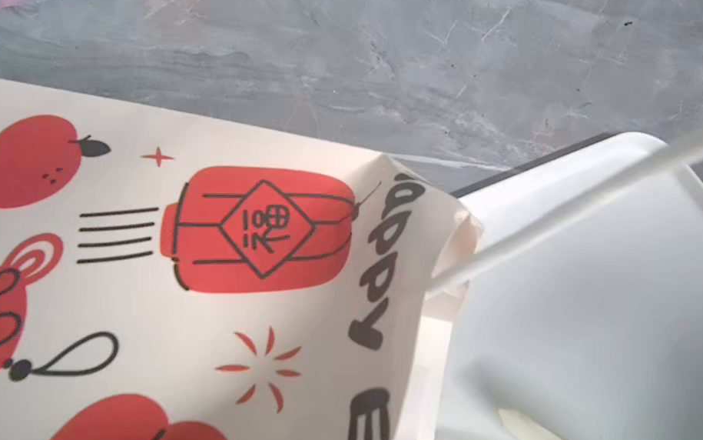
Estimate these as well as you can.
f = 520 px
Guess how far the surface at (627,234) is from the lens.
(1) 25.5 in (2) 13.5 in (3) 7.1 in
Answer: 2
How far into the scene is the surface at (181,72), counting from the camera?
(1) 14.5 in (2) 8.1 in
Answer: 1
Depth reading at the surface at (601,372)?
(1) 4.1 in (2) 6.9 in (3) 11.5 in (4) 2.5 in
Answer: 3
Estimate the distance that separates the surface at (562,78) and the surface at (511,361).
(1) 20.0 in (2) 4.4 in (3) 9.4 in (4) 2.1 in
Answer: 3
